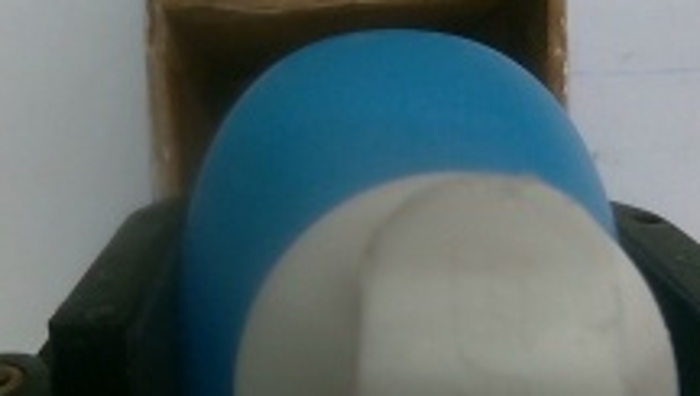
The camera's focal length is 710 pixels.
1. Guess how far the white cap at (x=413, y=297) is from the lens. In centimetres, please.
6.1
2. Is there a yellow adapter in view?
No.
